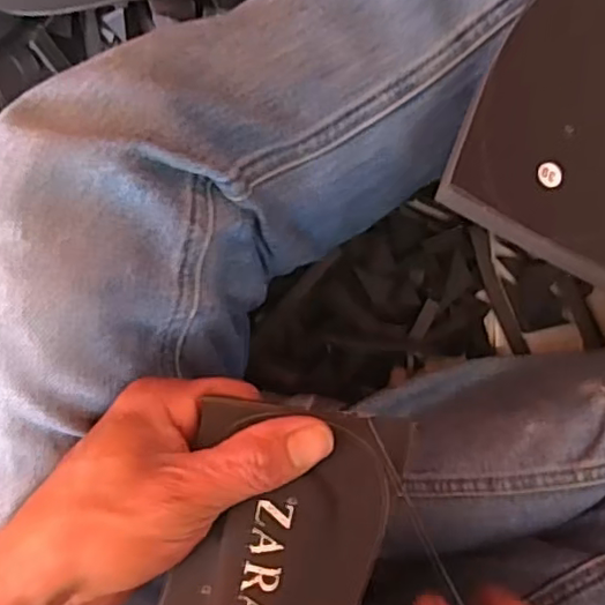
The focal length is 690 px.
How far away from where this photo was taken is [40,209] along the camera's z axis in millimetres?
239

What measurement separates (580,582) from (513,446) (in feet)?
0.25

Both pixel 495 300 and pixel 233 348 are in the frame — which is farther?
pixel 495 300

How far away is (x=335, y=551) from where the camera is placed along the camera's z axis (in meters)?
0.24

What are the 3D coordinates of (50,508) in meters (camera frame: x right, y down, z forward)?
(-0.086, 0.070, 0.218)

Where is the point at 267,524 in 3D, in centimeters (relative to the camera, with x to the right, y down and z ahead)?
(-1.3, 8.1, 23.9)

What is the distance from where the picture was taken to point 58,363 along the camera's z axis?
0.785 feet

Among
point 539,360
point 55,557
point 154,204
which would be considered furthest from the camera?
point 539,360

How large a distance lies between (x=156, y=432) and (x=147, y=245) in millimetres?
69

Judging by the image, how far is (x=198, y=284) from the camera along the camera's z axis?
26.6 cm

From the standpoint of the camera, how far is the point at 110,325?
0.24 meters

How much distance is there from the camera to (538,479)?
14.64 inches

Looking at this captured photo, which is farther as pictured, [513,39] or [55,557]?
[513,39]

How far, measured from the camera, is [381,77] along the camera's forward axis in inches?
12.52

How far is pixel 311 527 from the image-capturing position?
0.793ft

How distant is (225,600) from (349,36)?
0.800ft

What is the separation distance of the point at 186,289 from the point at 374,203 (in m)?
0.12

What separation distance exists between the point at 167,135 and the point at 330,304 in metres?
0.19

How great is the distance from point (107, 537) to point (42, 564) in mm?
25

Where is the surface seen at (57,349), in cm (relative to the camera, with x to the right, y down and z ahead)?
(-8.9, 1.7, 23.8)

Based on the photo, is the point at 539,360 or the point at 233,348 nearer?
the point at 233,348

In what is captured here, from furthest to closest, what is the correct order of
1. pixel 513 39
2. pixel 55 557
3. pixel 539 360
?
pixel 539 360 → pixel 513 39 → pixel 55 557

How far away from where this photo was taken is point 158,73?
27.7cm
